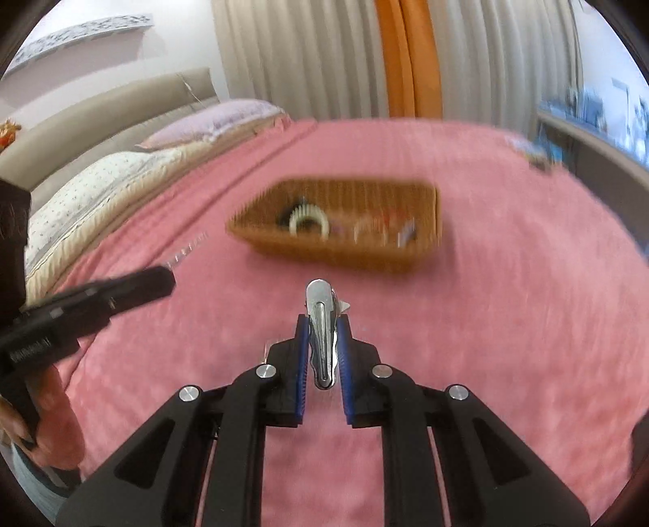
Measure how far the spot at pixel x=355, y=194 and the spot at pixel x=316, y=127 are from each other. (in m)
About 0.999 m.
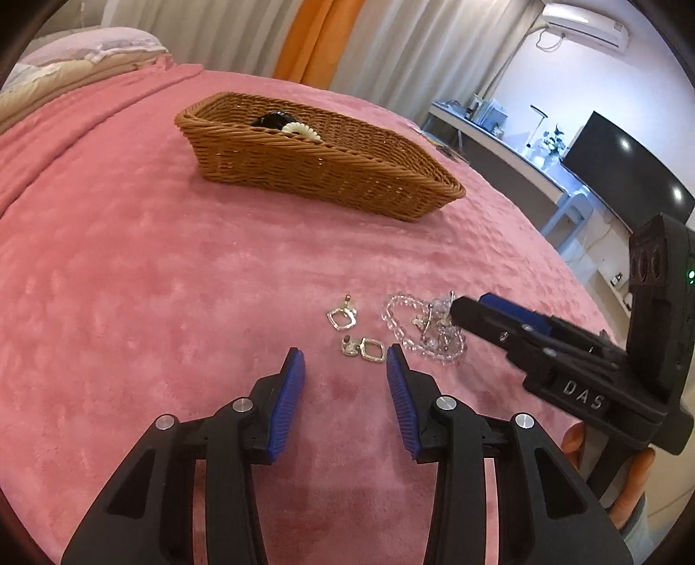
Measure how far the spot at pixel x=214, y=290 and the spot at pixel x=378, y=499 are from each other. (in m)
About 0.134 m.
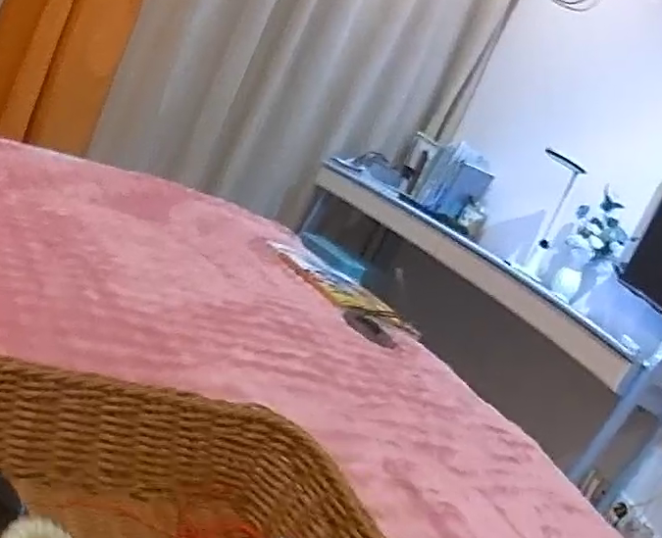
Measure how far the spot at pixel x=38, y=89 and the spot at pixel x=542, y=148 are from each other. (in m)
About 1.746 m.
